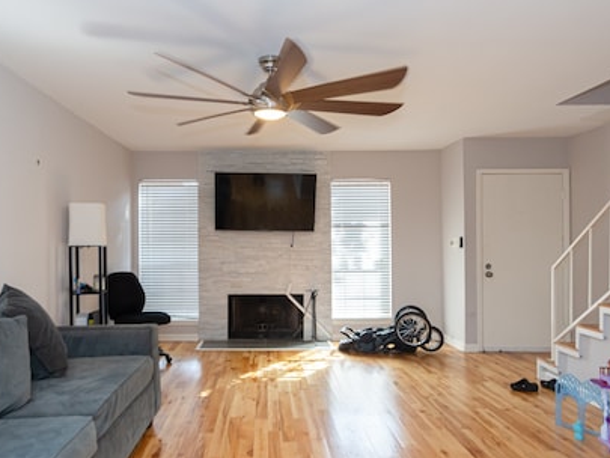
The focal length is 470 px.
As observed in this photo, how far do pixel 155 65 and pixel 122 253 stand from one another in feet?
10.5

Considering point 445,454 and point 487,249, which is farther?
point 487,249

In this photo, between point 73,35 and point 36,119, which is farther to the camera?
point 36,119

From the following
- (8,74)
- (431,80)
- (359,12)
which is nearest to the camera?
(359,12)

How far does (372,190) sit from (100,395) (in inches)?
187

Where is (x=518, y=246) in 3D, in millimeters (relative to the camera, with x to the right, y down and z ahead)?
(2493, 206, 5712)

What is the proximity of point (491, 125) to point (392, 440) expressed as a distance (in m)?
3.52

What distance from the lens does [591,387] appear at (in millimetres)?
3246

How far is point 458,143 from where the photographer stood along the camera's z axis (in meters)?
5.84

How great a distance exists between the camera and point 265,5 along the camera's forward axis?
2.39 meters

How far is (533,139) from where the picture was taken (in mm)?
5787

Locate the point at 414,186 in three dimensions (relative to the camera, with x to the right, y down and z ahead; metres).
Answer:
(1.45, -0.57, 6.40)

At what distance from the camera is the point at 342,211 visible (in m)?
6.35

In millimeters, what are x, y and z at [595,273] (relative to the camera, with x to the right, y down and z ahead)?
(3203, 495, 5461)

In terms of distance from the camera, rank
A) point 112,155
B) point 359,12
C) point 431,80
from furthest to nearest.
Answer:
point 112,155 > point 431,80 > point 359,12

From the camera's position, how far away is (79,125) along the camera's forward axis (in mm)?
4286

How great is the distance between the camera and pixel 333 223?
634 centimetres

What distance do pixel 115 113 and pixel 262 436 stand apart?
3.10m

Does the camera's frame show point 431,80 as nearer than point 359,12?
No

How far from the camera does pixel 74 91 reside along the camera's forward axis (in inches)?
140

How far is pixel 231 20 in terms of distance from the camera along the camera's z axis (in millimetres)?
2537

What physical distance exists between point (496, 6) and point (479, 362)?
152 inches

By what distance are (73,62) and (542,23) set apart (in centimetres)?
292
